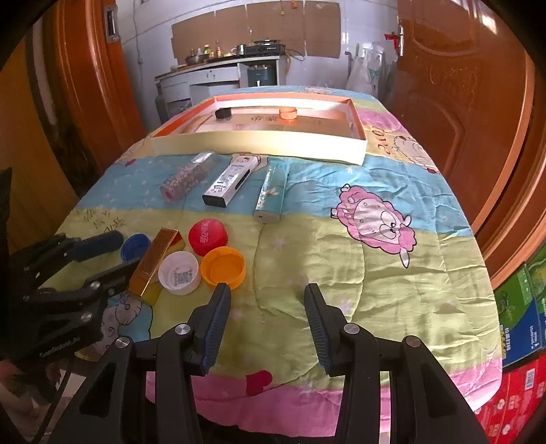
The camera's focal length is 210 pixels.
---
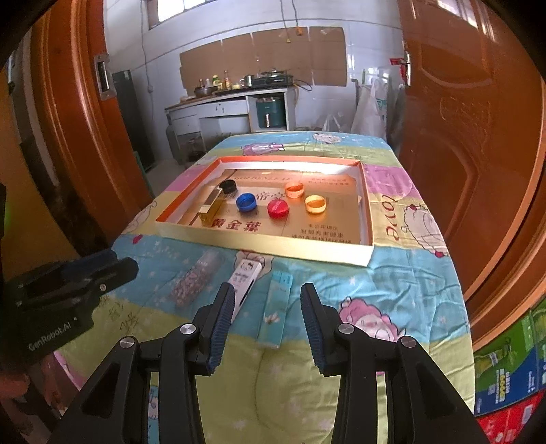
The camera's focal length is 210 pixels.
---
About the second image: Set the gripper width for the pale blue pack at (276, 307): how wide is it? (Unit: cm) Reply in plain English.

The pale blue pack at (276, 307): about 2.2 cm.

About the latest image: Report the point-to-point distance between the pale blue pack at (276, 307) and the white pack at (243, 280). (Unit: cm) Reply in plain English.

Close to 4.8 cm.

